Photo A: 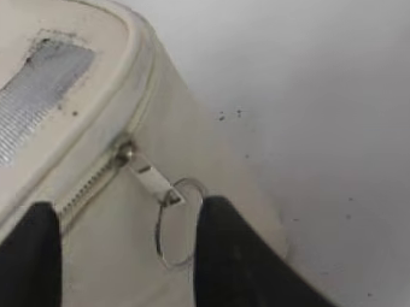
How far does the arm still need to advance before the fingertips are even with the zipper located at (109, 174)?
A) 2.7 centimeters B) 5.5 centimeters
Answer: B
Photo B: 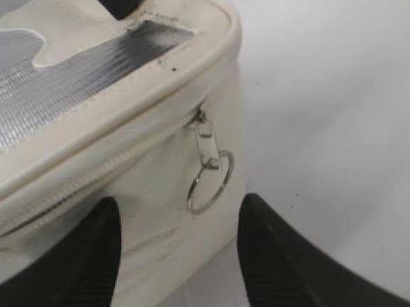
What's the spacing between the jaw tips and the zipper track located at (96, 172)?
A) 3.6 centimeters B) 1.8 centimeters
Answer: A
